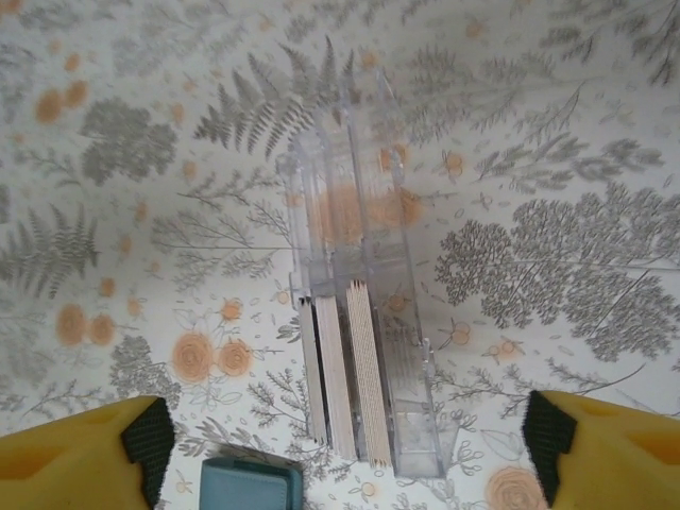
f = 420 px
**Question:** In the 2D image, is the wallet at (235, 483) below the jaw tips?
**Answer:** yes

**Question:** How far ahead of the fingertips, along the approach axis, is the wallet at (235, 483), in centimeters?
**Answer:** about 13.3 centimeters

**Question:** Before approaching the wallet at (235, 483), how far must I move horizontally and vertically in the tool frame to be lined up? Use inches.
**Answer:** left 3.1 inches; down 8.2 inches

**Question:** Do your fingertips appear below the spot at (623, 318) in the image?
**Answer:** yes

